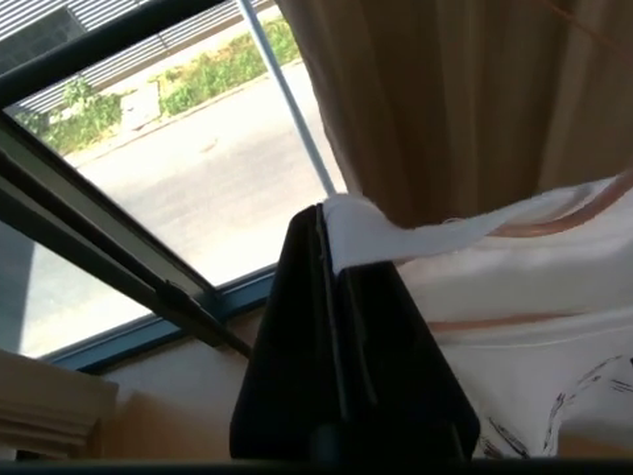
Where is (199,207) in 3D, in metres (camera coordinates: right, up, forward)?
(-0.335, 0.085, 1.216)

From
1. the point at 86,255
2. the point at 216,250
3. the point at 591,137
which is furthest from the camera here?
the point at 216,250

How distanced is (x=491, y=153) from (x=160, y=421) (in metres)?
1.305

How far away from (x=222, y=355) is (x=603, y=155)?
4.062 ft

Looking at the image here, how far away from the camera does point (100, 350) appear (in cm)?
155.1

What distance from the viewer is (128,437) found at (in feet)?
4.692

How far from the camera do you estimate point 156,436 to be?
1.402 metres

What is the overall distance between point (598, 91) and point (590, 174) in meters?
0.237

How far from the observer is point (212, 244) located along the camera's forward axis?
1.355 metres

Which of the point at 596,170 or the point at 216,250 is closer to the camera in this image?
the point at 596,170

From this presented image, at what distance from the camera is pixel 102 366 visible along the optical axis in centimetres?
156.8

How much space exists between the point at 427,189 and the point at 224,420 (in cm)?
95.7

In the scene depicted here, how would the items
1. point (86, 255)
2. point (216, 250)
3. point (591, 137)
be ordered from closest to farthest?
1. point (86, 255)
2. point (591, 137)
3. point (216, 250)

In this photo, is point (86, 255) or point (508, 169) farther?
point (508, 169)

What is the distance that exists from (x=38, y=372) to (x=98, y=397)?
0.490 ft

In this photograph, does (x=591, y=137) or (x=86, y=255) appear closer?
(x=86, y=255)

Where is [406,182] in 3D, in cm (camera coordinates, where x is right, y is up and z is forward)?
(20.0, 12.2, 97.0)

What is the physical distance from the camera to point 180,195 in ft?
3.816

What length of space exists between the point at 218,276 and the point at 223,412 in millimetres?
449

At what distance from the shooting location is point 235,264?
1468mm

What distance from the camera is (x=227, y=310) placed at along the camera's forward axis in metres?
1.518

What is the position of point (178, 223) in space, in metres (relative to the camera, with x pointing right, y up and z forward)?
(-0.406, 0.041, 1.244)

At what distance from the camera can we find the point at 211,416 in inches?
54.27
